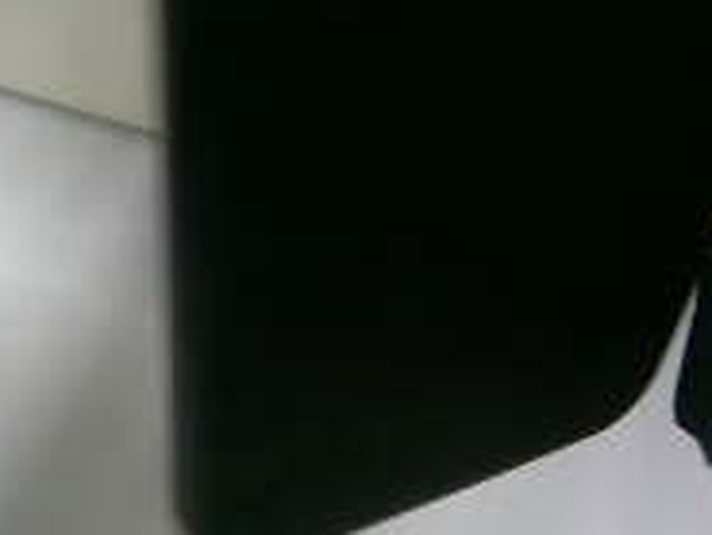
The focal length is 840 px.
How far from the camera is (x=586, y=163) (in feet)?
0.311

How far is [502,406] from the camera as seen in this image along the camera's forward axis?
0.114m

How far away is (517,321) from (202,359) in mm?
41

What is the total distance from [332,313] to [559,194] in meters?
0.029

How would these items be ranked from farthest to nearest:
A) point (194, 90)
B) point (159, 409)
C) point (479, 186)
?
point (159, 409) > point (479, 186) > point (194, 90)

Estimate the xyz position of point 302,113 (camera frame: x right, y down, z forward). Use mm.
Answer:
(-5, -13, 71)

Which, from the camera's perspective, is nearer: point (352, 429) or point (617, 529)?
point (352, 429)

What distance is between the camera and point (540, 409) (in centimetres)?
12.0

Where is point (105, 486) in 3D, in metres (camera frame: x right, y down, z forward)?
(-0.068, 0.059, 0.220)

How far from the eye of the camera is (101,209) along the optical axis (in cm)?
27.1

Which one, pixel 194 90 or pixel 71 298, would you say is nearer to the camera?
pixel 194 90

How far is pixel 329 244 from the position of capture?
0.081 metres

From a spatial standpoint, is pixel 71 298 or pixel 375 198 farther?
pixel 71 298

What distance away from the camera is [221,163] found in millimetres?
70

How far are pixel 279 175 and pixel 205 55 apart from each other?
0.013 meters

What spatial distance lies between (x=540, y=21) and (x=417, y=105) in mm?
14

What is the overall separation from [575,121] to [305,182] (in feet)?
0.102

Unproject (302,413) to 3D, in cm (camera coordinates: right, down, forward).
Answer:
(-0.6, 1.6, 9.3)

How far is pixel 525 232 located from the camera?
0.313 ft

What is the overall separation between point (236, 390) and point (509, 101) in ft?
0.129

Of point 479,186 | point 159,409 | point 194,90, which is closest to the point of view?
point 194,90

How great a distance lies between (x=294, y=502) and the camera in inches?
4.00

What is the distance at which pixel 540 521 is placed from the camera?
9.44 inches
